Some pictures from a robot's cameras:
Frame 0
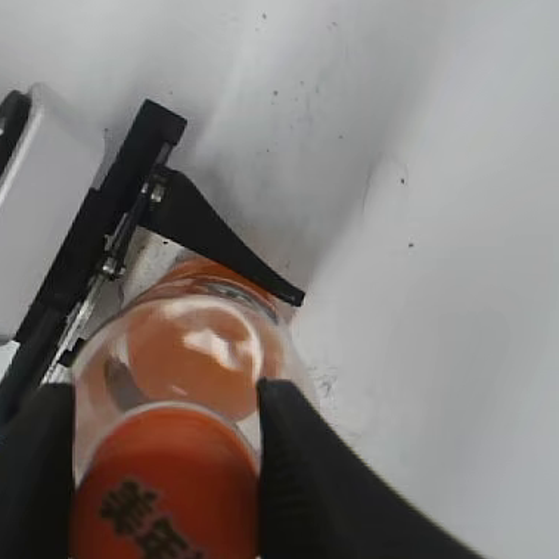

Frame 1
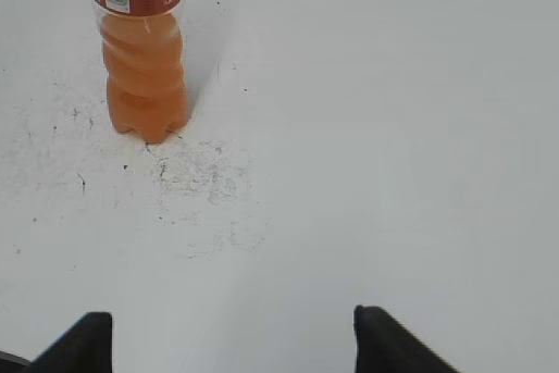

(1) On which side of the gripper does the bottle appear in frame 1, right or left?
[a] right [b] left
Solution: [b] left
